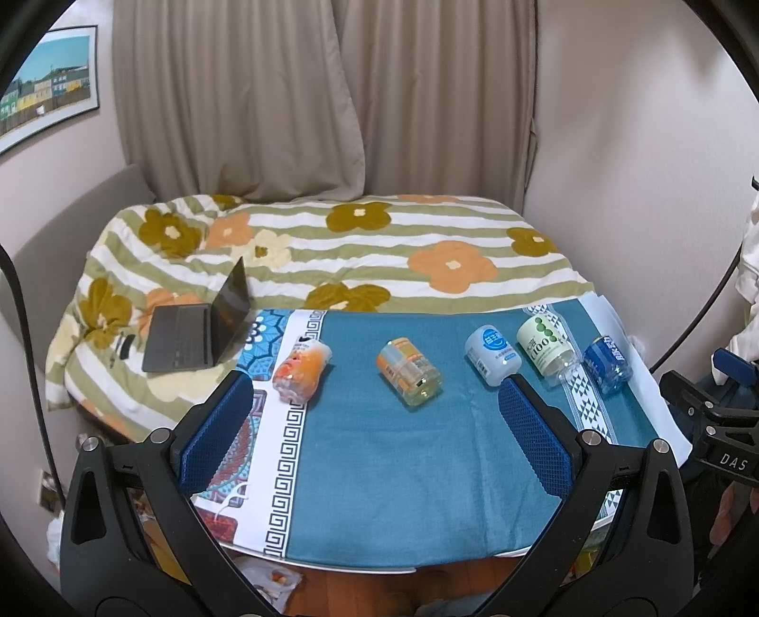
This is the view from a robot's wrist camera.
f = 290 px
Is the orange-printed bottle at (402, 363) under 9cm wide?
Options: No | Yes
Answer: Yes
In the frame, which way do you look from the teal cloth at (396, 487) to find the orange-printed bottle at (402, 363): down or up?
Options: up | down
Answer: up
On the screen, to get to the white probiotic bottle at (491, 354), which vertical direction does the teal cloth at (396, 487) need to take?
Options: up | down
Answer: up
